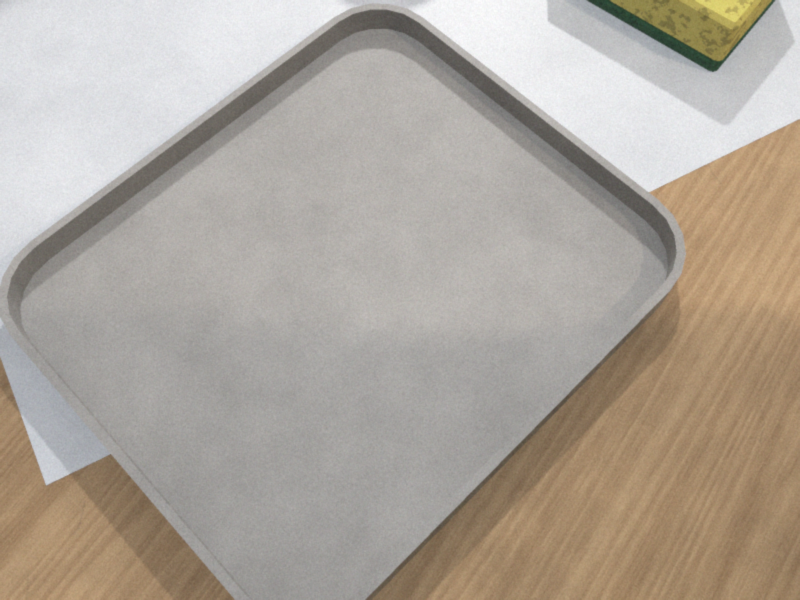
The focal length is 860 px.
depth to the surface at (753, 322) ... 32 centimetres
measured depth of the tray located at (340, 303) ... 32 centimetres
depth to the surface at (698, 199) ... 35 centimetres
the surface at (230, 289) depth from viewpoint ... 33 centimetres
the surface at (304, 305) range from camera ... 32 centimetres
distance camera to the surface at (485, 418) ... 31 centimetres
